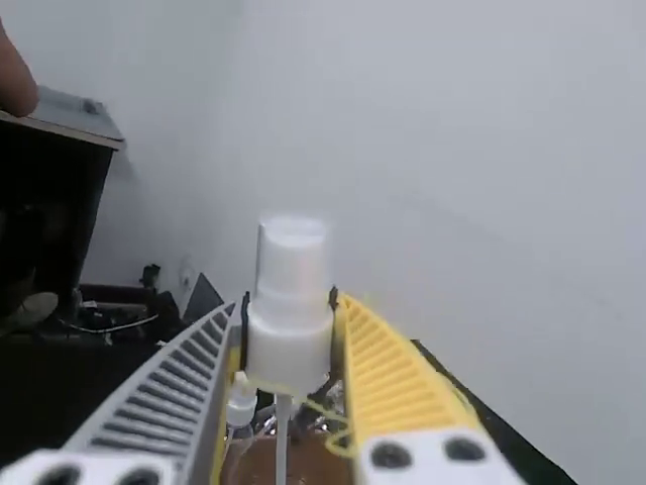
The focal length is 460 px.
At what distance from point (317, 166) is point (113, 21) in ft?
2.35

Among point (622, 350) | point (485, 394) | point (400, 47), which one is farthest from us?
point (400, 47)

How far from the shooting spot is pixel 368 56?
2.336ft

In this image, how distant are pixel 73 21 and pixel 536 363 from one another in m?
1.17

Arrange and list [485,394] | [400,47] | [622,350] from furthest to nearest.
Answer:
[400,47] > [485,394] > [622,350]

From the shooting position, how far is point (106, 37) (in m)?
1.13

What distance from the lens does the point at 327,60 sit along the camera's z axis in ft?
2.55

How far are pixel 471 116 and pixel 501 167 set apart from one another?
0.08m

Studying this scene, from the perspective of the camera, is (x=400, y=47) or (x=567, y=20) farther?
(x=400, y=47)

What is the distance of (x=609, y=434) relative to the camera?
46.0 centimetres

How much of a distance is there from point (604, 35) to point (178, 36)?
0.90 metres

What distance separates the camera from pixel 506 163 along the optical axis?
0.54 metres

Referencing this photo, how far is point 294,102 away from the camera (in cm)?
83.7

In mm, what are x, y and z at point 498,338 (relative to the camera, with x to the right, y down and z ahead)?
(221, 122, 544)

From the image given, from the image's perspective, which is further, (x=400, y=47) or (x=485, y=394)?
(x=400, y=47)

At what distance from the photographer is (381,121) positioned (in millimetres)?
689

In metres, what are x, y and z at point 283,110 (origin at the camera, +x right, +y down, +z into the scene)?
(-0.051, -0.233, 0.858)

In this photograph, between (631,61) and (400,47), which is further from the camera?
(400,47)

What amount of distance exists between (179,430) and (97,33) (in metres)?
1.24

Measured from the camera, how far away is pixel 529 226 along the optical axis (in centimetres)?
52.1

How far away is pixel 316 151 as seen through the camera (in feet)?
2.59

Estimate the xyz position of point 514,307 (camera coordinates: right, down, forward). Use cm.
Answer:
(23.5, 8.3, 53.1)

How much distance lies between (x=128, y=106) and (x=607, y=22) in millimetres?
1032
